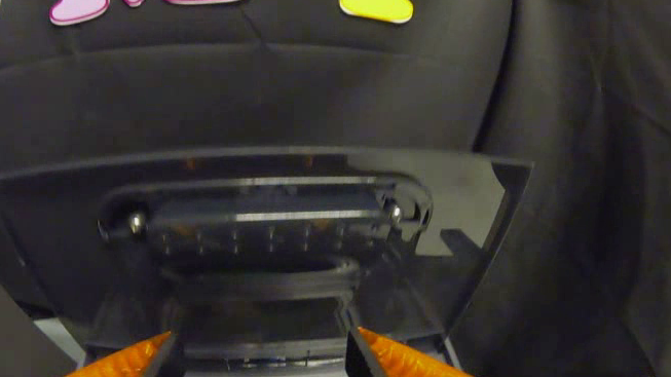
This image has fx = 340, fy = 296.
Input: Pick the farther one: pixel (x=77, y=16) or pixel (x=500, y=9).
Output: pixel (x=500, y=9)
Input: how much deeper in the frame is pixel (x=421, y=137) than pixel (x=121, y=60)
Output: 0.290 m
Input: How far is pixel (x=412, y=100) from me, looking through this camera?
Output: 0.668 m
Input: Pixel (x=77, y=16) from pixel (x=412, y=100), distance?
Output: 0.654 m
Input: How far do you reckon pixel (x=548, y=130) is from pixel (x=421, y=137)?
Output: 0.296 m
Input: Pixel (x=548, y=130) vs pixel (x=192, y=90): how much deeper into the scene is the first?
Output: 0.097 m
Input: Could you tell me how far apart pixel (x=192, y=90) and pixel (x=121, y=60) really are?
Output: 0.141 m
